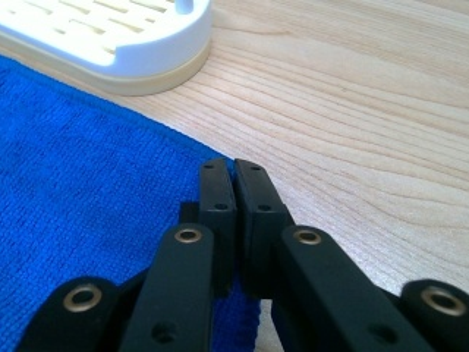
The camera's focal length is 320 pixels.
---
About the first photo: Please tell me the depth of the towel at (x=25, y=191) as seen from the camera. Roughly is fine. 11 centimetres
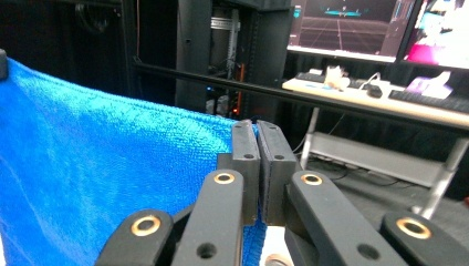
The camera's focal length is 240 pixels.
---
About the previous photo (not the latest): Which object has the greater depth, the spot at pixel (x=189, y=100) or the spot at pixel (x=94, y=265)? The spot at pixel (x=189, y=100)
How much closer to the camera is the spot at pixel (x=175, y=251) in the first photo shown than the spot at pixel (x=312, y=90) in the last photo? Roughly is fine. 103 centimetres
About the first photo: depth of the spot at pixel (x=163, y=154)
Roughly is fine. 12 centimetres
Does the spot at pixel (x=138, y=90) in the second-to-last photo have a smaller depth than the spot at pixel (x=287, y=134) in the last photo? Yes
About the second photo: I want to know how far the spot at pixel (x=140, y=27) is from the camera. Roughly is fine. 134 centimetres
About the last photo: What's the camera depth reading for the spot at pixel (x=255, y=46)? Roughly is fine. 186 centimetres
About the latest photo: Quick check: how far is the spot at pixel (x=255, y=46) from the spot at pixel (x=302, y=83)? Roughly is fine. 81 centimetres
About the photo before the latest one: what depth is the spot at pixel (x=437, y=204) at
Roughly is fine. 12 centimetres
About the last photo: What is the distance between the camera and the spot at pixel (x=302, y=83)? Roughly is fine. 120 centimetres
